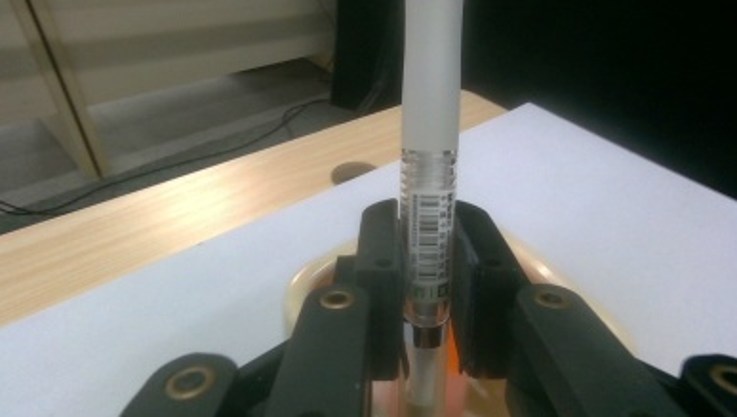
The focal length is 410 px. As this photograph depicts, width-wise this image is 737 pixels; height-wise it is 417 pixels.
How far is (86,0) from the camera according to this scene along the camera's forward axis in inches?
43.41

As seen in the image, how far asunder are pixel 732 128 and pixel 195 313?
595 millimetres

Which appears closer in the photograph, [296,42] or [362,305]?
[362,305]

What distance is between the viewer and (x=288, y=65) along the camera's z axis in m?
2.133

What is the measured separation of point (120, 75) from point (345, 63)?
0.718 meters

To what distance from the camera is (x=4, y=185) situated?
1.279 m

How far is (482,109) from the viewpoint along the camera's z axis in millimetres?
506

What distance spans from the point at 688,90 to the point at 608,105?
95 mm

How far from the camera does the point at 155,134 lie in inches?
61.83

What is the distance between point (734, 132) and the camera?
1.538ft

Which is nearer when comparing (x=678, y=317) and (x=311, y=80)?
(x=678, y=317)

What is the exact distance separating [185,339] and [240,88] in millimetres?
1869

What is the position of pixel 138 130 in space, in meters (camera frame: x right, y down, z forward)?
(-0.867, -0.294, 1.578)

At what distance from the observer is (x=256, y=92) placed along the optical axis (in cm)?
189.7

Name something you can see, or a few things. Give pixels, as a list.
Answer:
- pen (431,124)

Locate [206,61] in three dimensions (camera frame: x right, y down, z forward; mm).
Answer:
(-552, -501, 1426)

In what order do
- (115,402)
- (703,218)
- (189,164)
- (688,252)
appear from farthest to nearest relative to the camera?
(189,164) > (703,218) > (688,252) > (115,402)

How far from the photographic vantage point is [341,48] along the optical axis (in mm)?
1485
